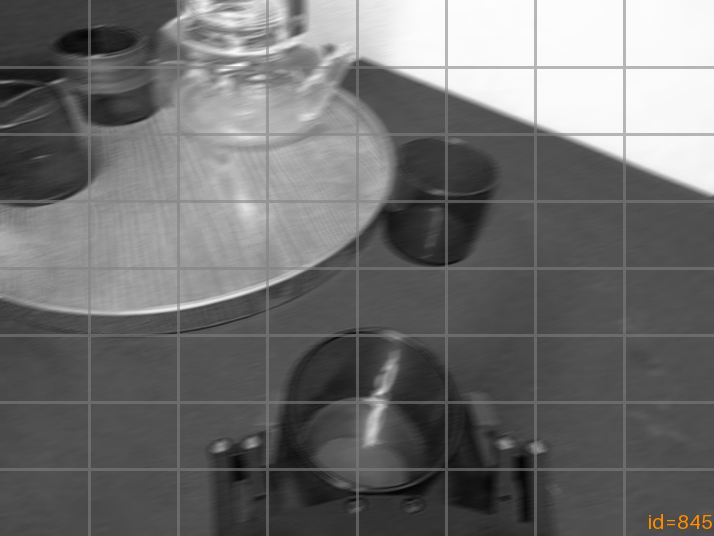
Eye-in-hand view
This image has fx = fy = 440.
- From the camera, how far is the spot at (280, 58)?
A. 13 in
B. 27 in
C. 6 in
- A
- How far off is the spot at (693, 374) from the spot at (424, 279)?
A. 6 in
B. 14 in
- A
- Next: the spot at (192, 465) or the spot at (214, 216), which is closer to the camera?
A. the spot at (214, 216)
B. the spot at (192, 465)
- B
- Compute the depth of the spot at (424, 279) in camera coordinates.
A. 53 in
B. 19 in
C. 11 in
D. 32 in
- C
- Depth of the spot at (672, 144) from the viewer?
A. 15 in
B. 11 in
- A
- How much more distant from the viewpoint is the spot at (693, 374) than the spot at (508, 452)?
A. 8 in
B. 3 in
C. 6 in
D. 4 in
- D
